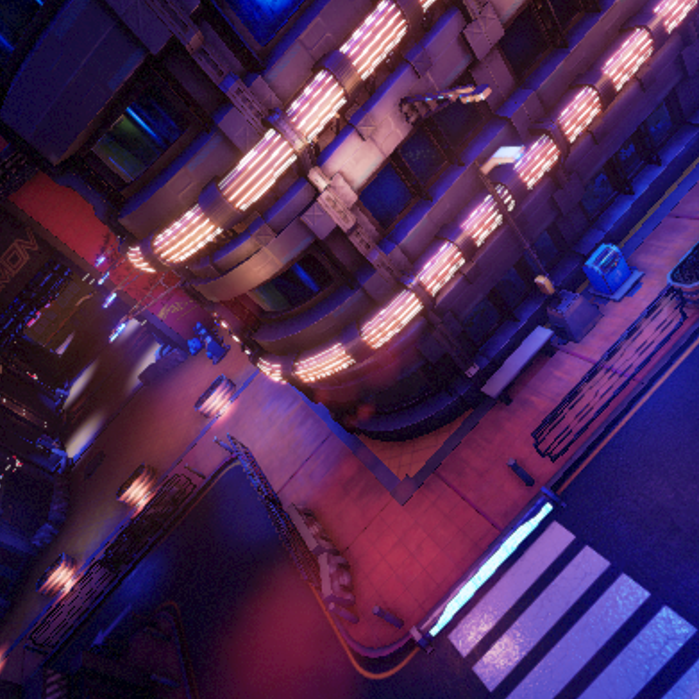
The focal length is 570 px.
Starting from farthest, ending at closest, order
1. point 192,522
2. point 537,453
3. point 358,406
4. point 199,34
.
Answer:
1. point 192,522
2. point 358,406
3. point 537,453
4. point 199,34

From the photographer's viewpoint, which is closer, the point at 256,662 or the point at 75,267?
the point at 256,662

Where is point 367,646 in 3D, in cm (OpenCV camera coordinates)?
(46, 774, 1388)

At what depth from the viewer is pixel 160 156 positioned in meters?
13.3

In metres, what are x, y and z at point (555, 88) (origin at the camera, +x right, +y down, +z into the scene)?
(5.15, -6.36, 15.41)

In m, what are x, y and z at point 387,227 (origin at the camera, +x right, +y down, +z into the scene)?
(0.96, -2.97, 15.25)

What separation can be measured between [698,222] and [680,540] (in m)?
9.36

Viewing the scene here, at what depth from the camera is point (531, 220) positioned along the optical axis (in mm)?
16251

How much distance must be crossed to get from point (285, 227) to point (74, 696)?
50.2 feet

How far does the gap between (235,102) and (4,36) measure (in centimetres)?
459

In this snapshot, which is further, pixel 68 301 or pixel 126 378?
pixel 68 301

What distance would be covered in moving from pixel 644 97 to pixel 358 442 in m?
13.0

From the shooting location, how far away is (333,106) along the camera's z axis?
12535mm

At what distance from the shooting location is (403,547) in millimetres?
15296

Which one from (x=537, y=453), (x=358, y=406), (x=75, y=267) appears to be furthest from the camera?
(x=75, y=267)

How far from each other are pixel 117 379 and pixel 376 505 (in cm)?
3409

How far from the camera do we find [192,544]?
23.0 metres

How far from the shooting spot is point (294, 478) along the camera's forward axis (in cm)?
2094

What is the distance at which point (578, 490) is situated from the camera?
43.4 ft

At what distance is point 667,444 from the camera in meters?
12.6

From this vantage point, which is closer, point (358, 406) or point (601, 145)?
point (601, 145)

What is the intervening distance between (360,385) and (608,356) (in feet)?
21.7

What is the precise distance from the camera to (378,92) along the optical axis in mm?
13742
